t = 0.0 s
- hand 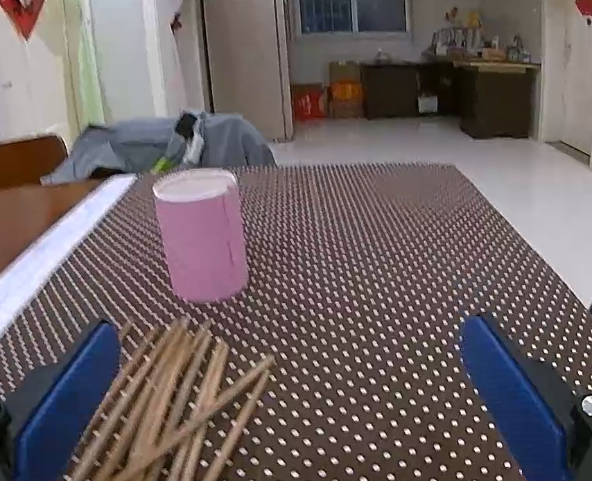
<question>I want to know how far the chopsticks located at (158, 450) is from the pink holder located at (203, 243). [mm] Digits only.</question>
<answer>194</answer>
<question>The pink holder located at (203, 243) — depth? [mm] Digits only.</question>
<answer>388</answer>
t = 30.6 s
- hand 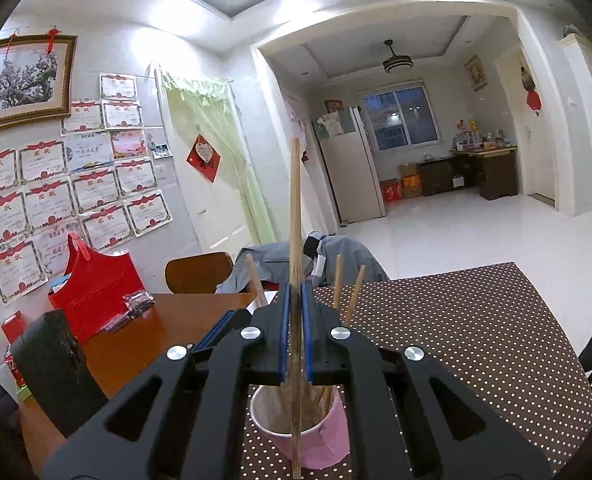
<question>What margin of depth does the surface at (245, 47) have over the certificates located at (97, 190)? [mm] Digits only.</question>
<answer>1067</answer>
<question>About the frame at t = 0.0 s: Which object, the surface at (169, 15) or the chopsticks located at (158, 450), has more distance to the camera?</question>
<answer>surface at (169, 15)</answer>
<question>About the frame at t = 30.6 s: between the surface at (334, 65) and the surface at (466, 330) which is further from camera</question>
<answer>surface at (334, 65)</answer>
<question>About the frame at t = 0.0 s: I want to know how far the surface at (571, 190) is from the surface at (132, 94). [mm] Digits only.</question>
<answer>2815</answer>
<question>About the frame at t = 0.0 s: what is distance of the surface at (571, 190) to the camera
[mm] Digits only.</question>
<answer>2349</answer>
